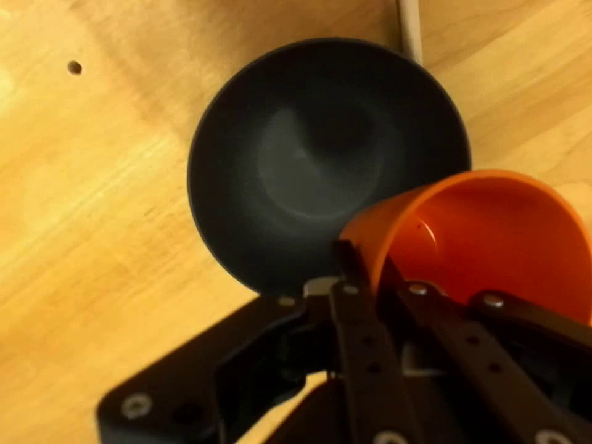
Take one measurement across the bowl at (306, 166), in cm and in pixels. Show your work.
True span: about 16.5 cm
Opposite edges: (202, 238), (421, 68)
Apparent span = sqrt((421 - 202)^2 + (238 - 68)^2) = 277 px
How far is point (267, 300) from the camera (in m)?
0.12
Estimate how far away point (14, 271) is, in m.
0.38
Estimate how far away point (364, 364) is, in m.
0.09
